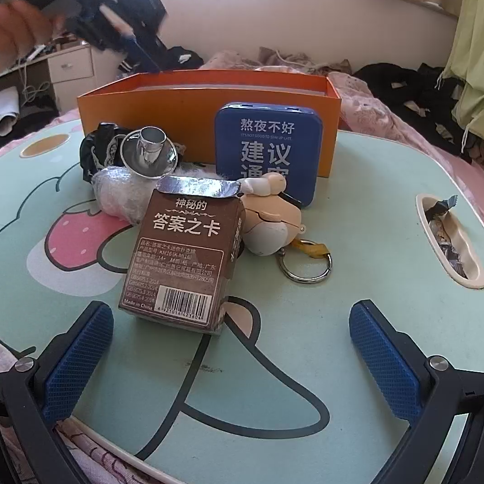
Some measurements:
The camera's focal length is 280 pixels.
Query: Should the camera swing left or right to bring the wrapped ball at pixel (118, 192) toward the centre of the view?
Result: left
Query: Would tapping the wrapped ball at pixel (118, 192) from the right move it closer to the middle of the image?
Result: no
